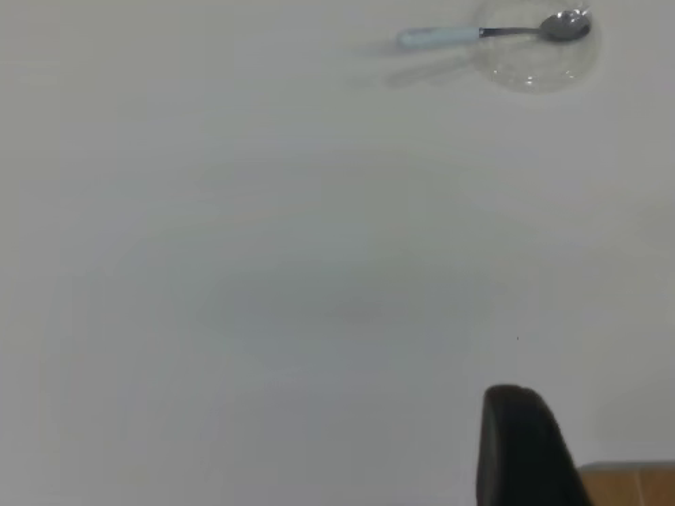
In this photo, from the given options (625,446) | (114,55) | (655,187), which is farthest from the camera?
(114,55)

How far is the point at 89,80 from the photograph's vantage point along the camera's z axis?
568 mm

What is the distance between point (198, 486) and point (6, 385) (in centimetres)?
12.7

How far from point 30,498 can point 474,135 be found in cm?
34.2

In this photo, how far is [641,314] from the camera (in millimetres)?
488

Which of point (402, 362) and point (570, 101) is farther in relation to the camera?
point (570, 101)

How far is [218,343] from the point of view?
0.485 meters

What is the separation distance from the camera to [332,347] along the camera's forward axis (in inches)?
19.01

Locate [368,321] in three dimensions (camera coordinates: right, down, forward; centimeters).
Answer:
(1.8, 4.1, 48.9)

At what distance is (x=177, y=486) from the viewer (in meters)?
0.451

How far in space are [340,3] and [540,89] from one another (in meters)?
0.153

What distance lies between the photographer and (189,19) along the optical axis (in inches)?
23.22

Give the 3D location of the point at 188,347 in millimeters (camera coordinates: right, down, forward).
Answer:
(-87, 55, 485)

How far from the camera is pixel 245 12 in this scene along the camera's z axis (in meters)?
0.591

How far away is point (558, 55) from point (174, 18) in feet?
0.877

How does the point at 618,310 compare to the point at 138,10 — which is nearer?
the point at 618,310

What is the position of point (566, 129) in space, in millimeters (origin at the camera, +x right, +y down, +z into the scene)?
(149, -80, 545)

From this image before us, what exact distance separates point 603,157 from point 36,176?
1.190ft

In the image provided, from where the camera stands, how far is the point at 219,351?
48.3cm

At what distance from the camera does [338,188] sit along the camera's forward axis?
1.736 ft

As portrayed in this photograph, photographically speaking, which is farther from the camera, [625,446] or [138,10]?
[138,10]

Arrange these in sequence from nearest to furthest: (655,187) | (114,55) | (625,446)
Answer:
(625,446), (655,187), (114,55)

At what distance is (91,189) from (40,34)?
135 millimetres
